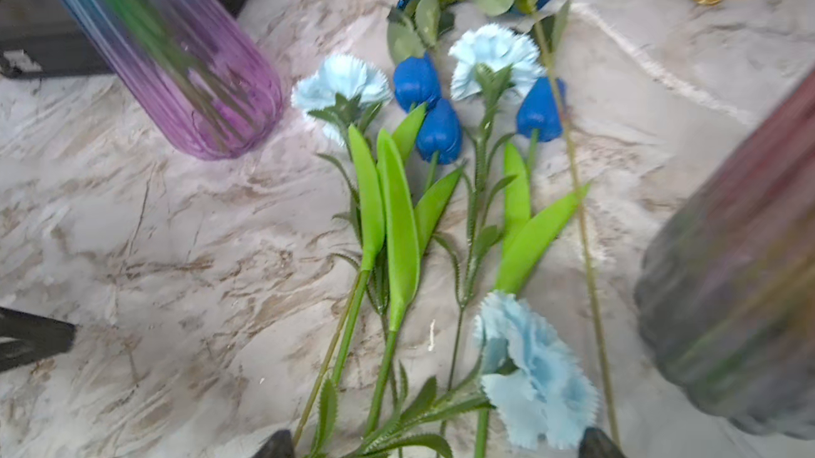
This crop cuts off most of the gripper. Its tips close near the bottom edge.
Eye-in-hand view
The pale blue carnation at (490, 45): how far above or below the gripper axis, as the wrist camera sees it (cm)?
Up 5.4 centimeters.
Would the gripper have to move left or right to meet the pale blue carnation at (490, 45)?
Right.
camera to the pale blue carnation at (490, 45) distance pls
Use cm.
28.7 centimeters.
